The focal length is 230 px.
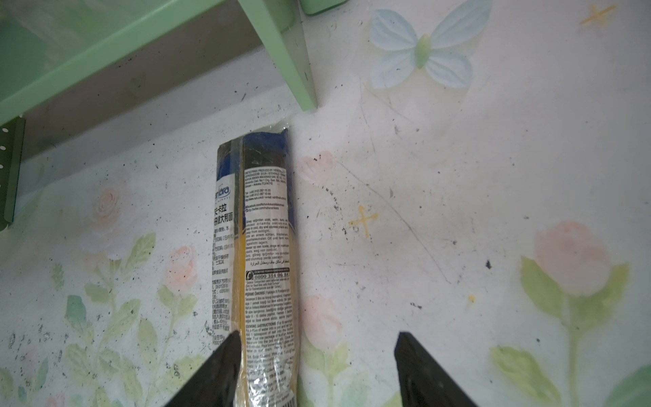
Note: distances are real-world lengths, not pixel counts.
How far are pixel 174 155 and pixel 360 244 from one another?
23.7cm

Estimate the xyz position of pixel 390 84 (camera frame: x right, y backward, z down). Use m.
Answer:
(0.065, -0.209, -0.110)

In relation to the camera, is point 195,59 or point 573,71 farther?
point 195,59

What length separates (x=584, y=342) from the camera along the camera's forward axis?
0.475 feet

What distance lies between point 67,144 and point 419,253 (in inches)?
19.27

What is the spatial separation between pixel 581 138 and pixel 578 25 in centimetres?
8.6

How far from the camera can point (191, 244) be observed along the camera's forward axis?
9.46 inches

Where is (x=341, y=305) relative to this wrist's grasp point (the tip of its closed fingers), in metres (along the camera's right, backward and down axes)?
(0.018, -0.095, 0.022)

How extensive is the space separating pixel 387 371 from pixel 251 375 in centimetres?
10.3

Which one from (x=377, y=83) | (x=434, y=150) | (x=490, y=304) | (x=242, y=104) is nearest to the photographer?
(x=490, y=304)

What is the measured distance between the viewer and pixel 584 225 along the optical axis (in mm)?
154

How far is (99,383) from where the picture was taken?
0.25 m

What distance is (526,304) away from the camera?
156 mm

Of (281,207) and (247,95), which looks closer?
(281,207)

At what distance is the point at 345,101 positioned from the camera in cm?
21.9

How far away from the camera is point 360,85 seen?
0.22m

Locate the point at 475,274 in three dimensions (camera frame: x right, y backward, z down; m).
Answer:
(0.114, -0.167, 0.042)

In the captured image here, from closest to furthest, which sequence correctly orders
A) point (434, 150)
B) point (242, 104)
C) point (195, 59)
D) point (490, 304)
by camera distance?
point (490, 304) < point (434, 150) < point (242, 104) < point (195, 59)

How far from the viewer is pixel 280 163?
205 mm

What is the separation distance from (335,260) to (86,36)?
0.21 meters

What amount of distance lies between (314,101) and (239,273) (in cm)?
15.5

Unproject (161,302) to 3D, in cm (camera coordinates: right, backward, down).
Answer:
(-16.7, -23.9, 8.8)

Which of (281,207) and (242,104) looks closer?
(281,207)

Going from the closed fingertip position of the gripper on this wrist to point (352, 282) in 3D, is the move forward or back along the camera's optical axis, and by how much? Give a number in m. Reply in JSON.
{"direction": "forward", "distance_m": 0.095}

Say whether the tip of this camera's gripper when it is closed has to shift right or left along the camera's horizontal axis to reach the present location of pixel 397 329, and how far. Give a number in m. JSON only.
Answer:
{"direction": "right", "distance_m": 0.059}

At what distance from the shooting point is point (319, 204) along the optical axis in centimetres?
21.0

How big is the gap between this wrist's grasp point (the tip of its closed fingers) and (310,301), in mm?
106
